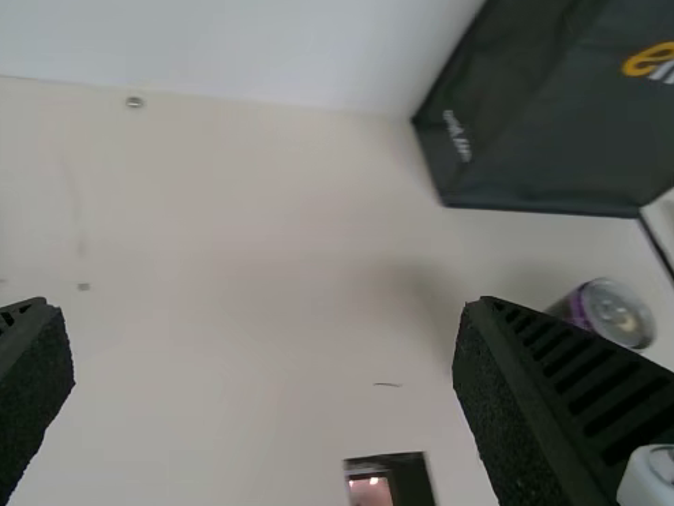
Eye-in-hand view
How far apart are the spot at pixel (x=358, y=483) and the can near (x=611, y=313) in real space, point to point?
0.211m
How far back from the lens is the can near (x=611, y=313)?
0.348m
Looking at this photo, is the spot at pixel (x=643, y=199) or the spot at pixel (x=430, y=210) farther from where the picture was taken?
The spot at pixel (x=643, y=199)
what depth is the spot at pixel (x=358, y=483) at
0.392m
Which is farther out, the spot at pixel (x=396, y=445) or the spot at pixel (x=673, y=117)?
The spot at pixel (x=673, y=117)
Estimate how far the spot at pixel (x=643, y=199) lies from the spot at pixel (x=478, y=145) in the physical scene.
0.261m
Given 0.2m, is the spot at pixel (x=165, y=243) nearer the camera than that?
Nope
